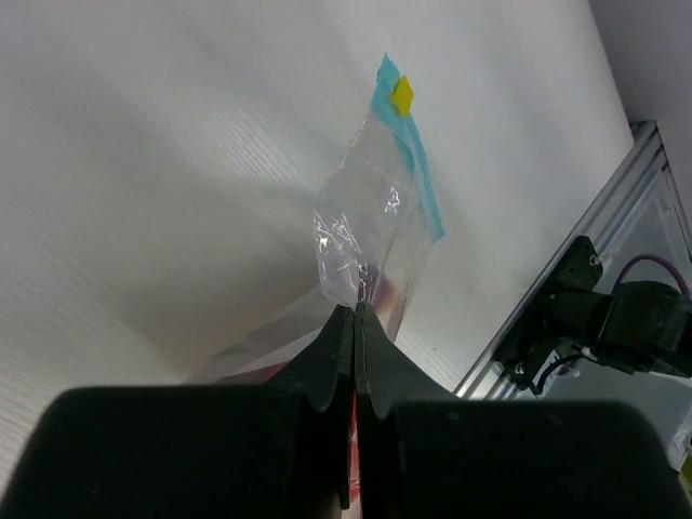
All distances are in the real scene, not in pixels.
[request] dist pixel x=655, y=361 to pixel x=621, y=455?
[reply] 17.5 inches
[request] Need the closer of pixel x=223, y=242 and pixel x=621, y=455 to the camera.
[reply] It looks like pixel x=621, y=455 is nearer.
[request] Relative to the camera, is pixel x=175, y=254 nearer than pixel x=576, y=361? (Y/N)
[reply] Y
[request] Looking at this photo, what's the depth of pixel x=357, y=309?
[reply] Its depth is about 5.3 inches.
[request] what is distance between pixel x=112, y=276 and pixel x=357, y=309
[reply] Somewhere around 8.1 inches.
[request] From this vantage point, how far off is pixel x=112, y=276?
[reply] Close to 10.6 inches.
